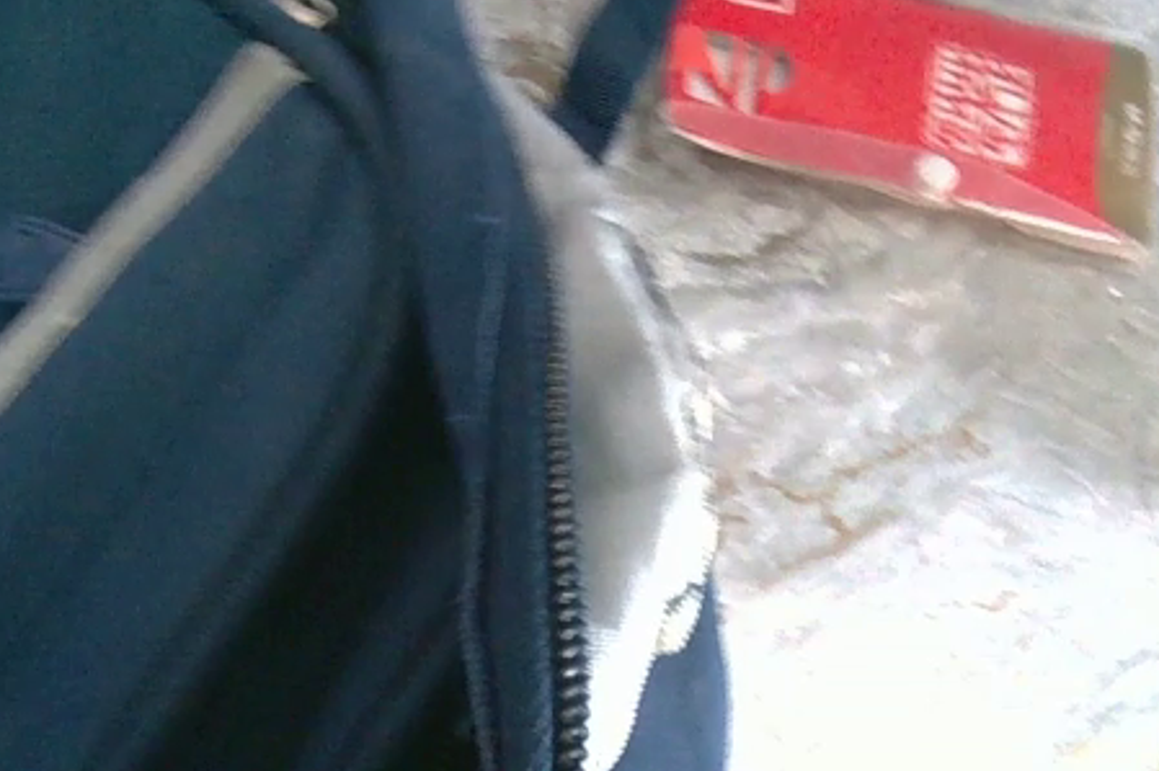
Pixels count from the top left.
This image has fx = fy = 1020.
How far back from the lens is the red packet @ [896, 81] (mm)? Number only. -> 314
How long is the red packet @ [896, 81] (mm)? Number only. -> 163
